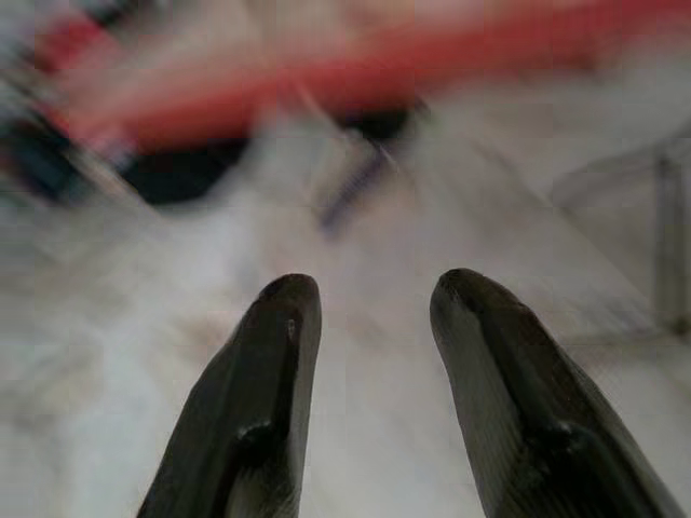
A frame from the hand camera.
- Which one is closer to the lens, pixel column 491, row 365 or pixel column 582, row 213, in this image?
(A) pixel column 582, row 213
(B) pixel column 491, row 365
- B
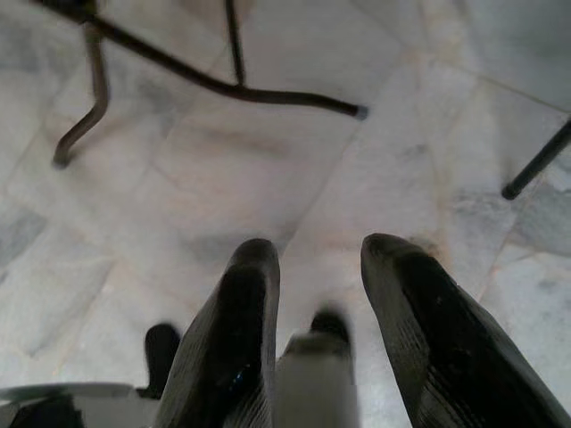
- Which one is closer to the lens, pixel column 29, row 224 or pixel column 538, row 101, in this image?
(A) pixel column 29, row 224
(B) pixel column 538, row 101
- B
